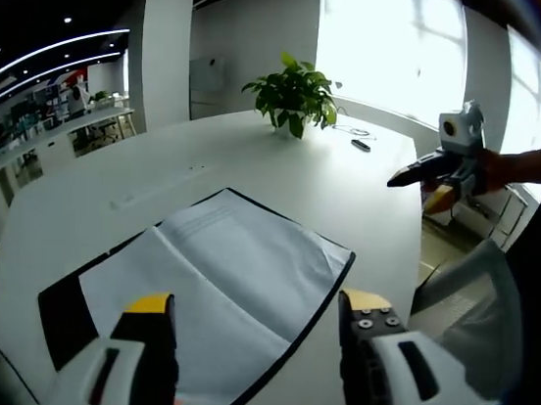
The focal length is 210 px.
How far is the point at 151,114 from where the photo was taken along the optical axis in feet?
7.31

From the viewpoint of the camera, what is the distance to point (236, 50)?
2.43 metres

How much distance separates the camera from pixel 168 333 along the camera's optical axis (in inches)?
2.57

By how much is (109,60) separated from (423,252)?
852.8cm

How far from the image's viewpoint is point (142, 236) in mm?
308

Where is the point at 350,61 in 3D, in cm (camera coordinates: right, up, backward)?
(94.9, 161.2, -183.5)

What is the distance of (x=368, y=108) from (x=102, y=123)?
4.22 m

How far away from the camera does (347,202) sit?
18.53 inches

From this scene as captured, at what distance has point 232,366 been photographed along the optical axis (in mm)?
170

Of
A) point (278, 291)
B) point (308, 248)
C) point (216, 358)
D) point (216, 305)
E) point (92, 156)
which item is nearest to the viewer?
point (216, 358)

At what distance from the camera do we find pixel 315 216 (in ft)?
1.37

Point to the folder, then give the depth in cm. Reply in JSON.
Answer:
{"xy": [224, 269], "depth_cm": 27.8}

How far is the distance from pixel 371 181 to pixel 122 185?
72.2 cm

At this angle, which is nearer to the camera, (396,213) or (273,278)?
(273,278)

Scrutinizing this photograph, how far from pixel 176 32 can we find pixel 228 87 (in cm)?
122.3

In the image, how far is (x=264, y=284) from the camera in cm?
26.5

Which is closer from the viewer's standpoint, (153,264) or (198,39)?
(153,264)

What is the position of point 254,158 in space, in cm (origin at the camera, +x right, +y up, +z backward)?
(-5.0, 13.7, -63.7)
